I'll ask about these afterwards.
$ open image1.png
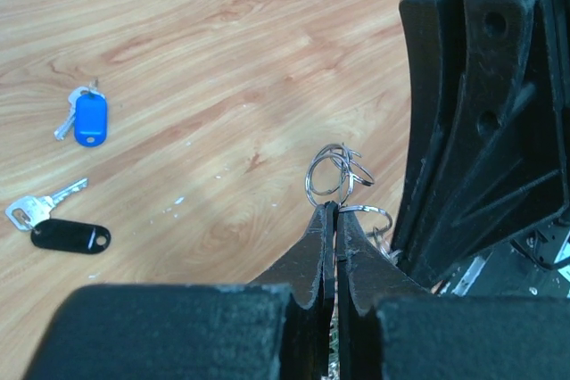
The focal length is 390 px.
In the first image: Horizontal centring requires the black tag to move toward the right.
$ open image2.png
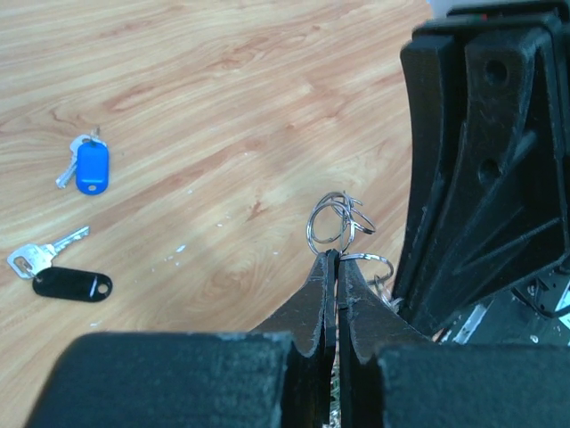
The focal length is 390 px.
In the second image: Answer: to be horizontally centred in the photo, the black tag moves right.
